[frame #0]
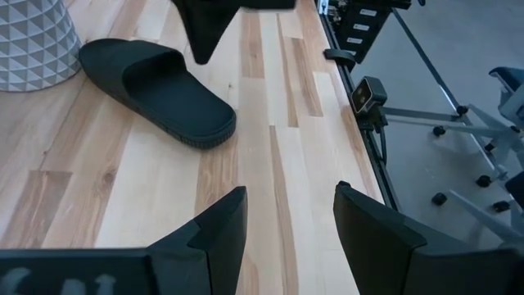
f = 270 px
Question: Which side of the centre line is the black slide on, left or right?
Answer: left

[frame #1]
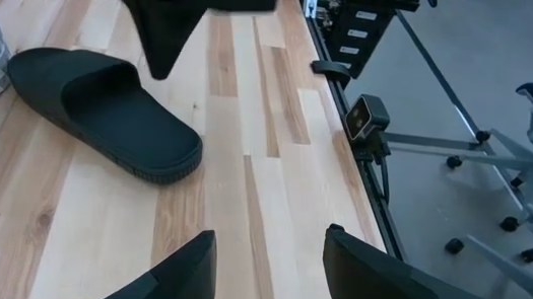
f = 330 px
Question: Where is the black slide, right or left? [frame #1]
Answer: left

